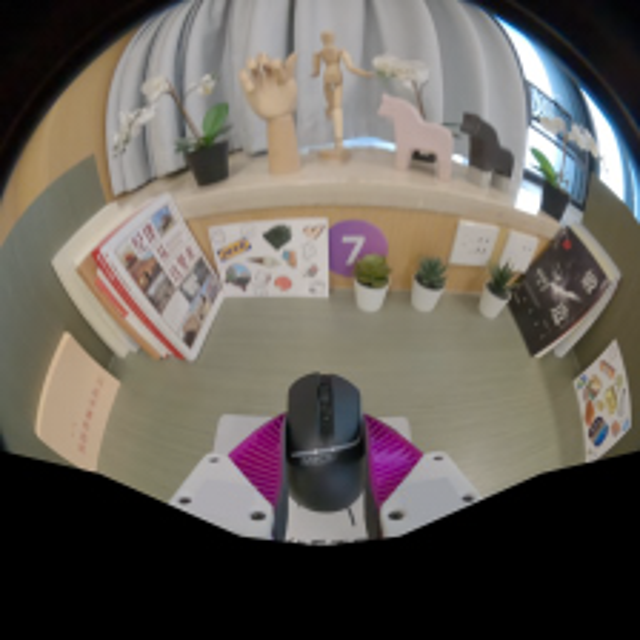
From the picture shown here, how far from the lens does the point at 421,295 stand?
400 millimetres

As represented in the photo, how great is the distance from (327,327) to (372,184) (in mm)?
238

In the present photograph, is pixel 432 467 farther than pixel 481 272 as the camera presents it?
No

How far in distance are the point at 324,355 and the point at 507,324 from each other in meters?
0.367

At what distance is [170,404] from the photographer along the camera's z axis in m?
0.323

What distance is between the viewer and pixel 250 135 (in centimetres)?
48.3

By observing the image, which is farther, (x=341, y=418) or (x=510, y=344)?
(x=510, y=344)

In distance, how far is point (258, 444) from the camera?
112 mm

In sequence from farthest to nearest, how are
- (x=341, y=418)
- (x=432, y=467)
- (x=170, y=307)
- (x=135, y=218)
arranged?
(x=170, y=307) → (x=135, y=218) → (x=341, y=418) → (x=432, y=467)

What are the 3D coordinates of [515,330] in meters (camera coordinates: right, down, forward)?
(0.387, 0.022, 0.382)

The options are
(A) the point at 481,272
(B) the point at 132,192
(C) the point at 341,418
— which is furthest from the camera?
(B) the point at 132,192

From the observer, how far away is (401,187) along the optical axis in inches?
12.54

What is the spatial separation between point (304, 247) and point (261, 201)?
4.11 inches

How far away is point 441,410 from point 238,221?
1.400ft

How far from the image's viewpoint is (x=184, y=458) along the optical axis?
0.266 metres

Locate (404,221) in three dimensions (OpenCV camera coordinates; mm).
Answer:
(132, -155, 359)

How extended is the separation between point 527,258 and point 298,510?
580 millimetres

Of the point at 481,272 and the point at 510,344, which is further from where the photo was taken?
the point at 481,272

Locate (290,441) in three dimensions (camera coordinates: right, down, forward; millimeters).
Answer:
(-17, 67, 125)

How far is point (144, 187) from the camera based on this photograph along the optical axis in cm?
56.8

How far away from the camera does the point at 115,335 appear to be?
1.153 ft

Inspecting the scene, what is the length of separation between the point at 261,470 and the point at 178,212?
423 millimetres

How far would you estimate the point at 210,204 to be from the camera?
1.158 ft
